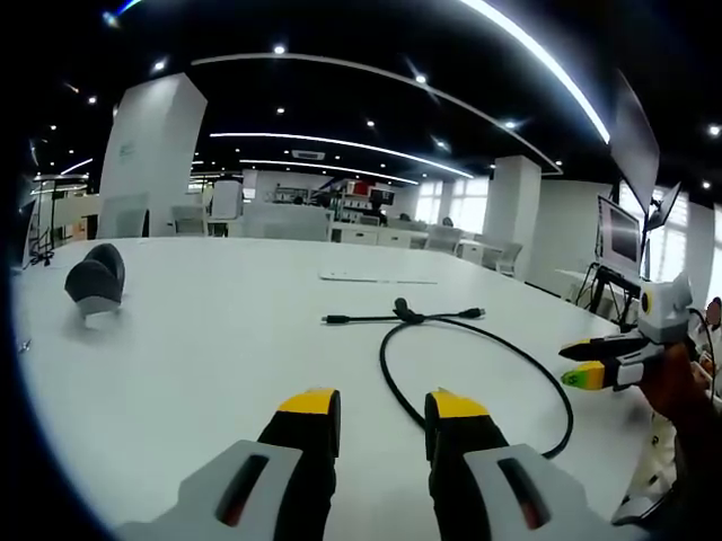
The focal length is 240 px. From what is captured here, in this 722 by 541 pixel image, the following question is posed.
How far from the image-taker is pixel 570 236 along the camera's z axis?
12.118ft

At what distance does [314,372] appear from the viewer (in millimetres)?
211

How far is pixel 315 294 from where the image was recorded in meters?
0.416

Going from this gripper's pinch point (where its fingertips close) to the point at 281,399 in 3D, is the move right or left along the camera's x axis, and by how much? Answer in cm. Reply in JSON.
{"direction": "left", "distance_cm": 7.6}

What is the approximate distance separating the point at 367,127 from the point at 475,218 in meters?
3.442

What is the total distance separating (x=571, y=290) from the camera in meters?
1.743

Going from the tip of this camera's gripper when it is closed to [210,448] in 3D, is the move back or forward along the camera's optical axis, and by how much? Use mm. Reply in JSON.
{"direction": "back", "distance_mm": 27}

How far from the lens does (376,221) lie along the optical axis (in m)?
4.827

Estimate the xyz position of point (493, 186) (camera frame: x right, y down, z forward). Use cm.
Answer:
(241.5, -189.8, 428.6)

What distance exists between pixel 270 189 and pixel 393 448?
21.327ft

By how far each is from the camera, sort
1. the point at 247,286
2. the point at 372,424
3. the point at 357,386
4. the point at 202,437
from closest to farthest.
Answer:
the point at 202,437 < the point at 372,424 < the point at 357,386 < the point at 247,286

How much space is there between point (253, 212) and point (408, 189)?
5.655 meters

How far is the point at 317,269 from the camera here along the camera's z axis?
0.582 meters

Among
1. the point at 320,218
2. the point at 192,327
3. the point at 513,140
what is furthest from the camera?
the point at 513,140

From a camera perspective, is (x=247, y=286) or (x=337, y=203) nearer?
(x=247, y=286)

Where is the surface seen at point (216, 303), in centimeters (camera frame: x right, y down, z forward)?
(-25.0, 4.0, 30.7)

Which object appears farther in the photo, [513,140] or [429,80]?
[513,140]

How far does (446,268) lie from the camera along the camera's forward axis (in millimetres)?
857

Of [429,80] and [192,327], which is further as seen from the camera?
[429,80]

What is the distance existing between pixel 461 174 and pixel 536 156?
2.352 m

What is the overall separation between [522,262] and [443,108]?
3.173m

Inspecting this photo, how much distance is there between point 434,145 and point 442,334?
205.90 inches

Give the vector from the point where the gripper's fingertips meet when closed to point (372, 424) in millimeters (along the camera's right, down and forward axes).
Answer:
(-1, 62, 34)

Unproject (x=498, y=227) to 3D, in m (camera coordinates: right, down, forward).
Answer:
(2.375, -0.997, 4.202)

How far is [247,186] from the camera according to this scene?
5.259 meters

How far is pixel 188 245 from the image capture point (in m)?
0.694

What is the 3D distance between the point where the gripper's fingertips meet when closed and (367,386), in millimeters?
94
